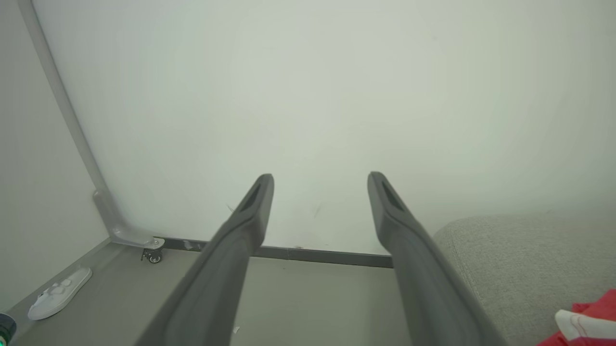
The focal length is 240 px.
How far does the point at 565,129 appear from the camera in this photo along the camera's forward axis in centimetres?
44.3

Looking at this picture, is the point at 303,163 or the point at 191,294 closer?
the point at 191,294

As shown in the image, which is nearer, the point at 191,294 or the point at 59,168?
the point at 191,294

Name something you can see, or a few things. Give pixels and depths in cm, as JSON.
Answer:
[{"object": "wheeled grey post", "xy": [120, 236], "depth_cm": 76.9}, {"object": "white slipper", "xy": [58, 293], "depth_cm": 63.5}]

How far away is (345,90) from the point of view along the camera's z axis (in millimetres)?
498

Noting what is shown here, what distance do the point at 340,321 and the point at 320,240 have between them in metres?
0.210

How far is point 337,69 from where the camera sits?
0.483 m

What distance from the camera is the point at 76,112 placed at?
2.194ft

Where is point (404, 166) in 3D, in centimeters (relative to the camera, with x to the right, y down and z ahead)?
(22.9, -1.3, 54.9)

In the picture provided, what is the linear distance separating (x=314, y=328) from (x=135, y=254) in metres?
0.676

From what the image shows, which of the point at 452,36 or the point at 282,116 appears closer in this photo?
the point at 452,36

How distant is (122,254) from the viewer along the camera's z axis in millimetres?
827

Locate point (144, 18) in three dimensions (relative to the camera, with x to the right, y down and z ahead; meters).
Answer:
(-0.355, -0.339, 0.511)

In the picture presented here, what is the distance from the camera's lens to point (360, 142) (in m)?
0.543

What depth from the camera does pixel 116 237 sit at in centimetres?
77.1

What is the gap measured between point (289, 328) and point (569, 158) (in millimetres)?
710

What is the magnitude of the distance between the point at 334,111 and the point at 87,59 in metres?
0.644

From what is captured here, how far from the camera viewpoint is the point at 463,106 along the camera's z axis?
0.465m
